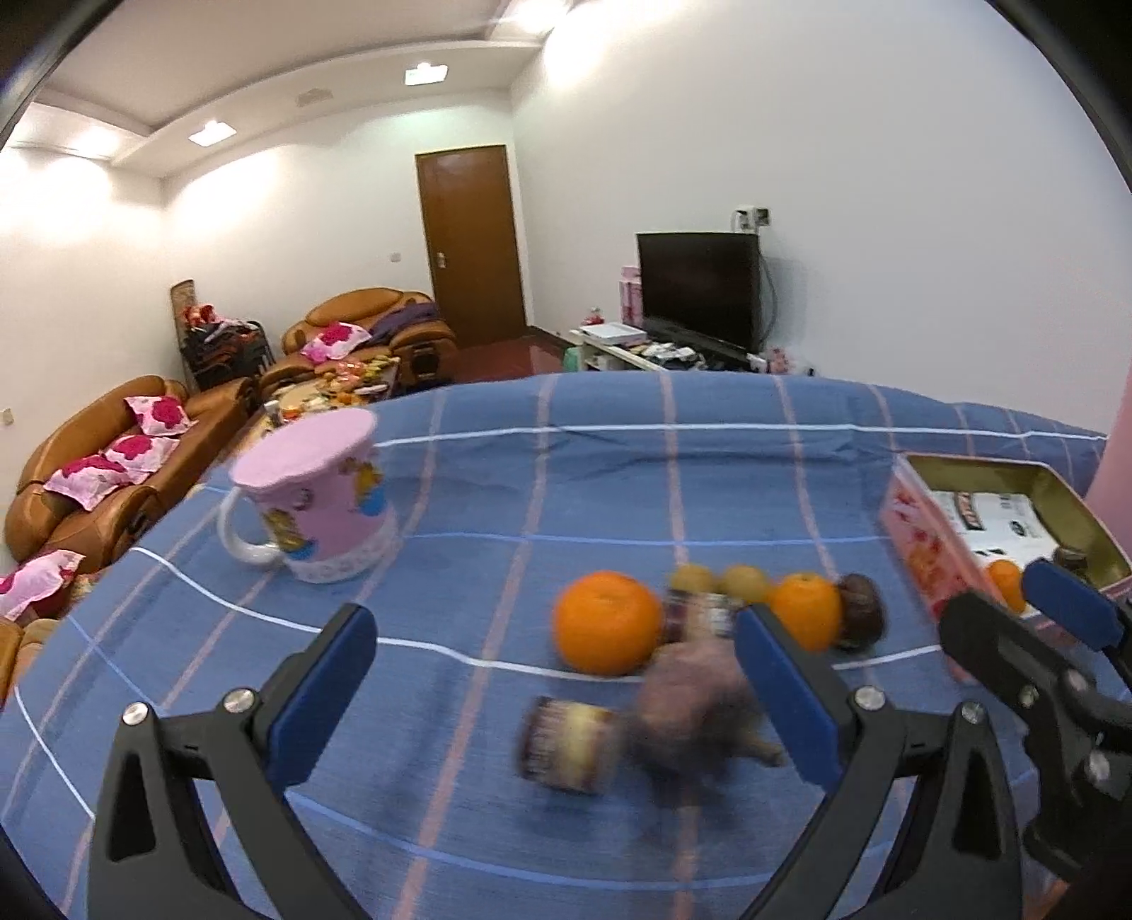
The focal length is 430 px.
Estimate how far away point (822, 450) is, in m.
0.263
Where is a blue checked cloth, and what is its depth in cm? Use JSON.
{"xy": [521, 487], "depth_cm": 30.0}
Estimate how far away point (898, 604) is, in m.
0.176
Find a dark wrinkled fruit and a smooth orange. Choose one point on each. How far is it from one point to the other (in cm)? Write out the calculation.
Dark wrinkled fruit: at (862, 608), depth ~ 15.1 cm
Smooth orange: at (607, 618), depth ~ 16.5 cm
Offset in the image plane ~ 11.6 cm
Depth offset = 16.5 - 15.1 = 1.4 cm
Distance = sqrt(offset in the image plane**2 + depth offset**2) = sqrt(11.6**2 + 1.4**2) = 11.7 cm
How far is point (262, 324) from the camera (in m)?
3.248
